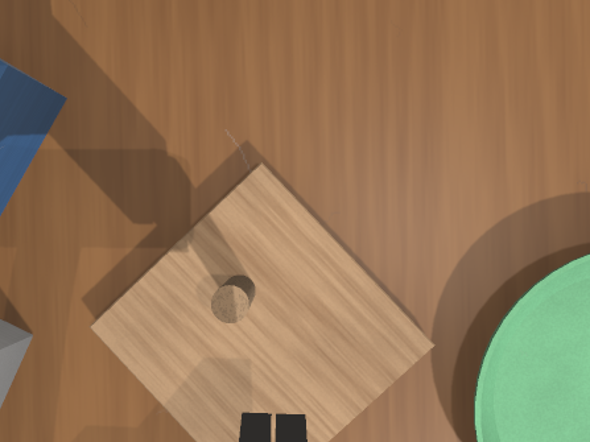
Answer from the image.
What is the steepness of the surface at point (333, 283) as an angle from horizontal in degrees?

around 0°

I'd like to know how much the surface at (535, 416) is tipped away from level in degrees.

around 0°

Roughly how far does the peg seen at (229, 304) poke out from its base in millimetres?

around 32 mm

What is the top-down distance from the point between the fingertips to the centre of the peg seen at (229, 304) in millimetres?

around 33 mm

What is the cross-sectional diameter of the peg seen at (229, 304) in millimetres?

around 10 mm

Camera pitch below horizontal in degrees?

around 89°

